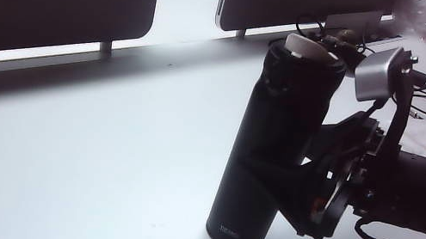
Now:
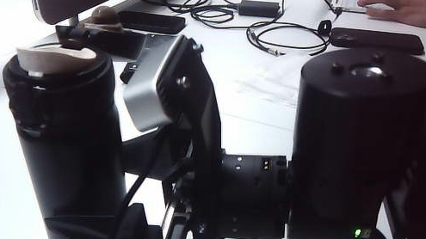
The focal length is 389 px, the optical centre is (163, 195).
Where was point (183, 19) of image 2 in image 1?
hidden
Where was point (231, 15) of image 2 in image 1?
hidden
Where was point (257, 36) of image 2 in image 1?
hidden
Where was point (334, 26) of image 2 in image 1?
out of view
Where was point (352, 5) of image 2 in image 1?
out of view
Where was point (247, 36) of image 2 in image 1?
hidden
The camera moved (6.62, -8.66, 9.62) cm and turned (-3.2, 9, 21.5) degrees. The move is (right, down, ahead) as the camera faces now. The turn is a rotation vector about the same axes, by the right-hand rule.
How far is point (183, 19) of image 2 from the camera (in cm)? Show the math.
Match in image 1: hidden, so can't triangulate
Depth ≈ 83.7 cm
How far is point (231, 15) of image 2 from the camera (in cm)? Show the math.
Match in image 1: hidden, so can't triangulate
Depth ≈ 87.9 cm
